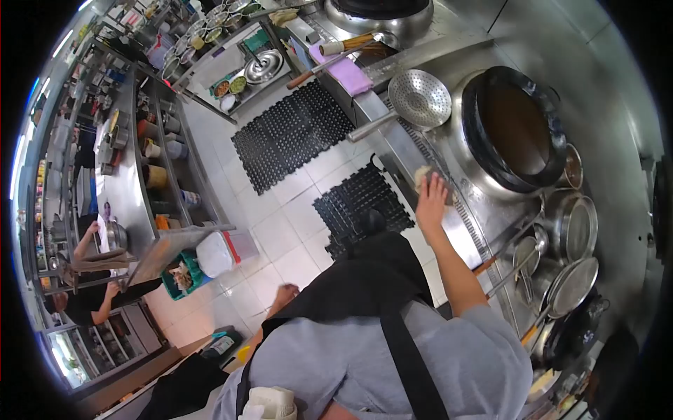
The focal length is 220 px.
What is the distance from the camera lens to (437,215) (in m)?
0.62

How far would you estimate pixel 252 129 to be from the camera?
147.8cm

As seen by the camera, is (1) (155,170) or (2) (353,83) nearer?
(2) (353,83)

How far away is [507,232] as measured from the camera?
2.171 ft

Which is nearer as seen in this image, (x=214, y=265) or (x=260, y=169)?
(x=214, y=265)

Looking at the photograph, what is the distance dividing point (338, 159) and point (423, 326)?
4.227 feet

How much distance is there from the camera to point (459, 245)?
62.4 cm

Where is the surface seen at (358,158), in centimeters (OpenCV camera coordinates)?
(11.0, -34.2, 140.9)

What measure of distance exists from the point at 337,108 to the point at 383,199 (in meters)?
0.71

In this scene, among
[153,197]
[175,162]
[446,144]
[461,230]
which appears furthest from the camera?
[175,162]

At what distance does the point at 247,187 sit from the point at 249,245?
0.43m

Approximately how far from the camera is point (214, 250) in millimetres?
1134

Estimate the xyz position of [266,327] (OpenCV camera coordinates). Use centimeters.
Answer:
(-12.4, 19.5, 30.1)

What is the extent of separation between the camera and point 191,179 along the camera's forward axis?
138.6 centimetres

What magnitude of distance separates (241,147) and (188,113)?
0.80m

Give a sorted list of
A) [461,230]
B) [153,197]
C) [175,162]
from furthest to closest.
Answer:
[175,162]
[153,197]
[461,230]

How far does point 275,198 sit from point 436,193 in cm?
112.4

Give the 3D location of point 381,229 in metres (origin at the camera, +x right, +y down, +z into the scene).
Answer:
(0.240, 0.123, 1.304)

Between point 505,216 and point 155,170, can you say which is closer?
point 505,216

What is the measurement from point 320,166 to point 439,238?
1.02 m

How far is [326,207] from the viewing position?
4.665 ft

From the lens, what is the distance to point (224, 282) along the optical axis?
1.48 m

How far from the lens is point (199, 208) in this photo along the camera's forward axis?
1324 millimetres
